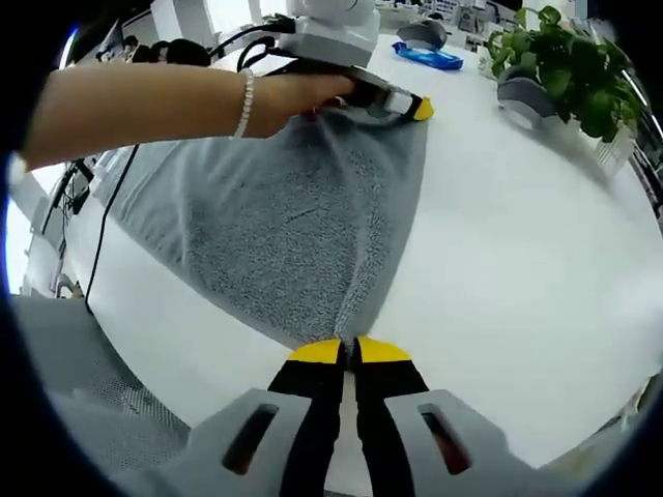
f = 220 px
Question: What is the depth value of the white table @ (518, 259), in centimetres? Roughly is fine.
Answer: Approx. 14 centimetres.

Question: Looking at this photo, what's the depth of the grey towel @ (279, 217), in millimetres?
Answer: Approx. 165 millimetres.

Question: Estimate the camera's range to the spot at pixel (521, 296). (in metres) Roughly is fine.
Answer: Approx. 0.12 metres.

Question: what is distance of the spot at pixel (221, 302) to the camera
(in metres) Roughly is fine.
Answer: Approx. 0.14 metres.

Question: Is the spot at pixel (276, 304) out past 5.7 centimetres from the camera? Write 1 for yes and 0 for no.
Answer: 1

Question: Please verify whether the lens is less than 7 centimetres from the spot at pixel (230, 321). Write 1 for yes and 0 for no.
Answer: 0

